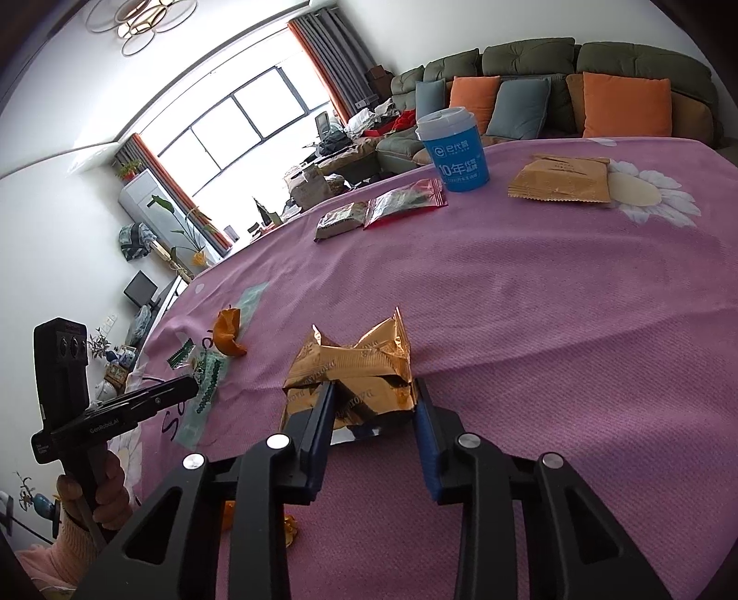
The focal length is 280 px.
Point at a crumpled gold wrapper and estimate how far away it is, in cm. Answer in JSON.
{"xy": [355, 369], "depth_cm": 11.3}
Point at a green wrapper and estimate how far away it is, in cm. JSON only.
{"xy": [208, 374], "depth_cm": 23.0}
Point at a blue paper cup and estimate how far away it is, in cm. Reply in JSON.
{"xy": [457, 155], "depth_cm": 20.9}
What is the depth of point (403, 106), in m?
2.119
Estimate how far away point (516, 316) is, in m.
0.131
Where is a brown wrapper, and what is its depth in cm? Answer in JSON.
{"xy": [339, 222], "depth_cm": 27.9}
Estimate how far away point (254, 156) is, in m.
3.871
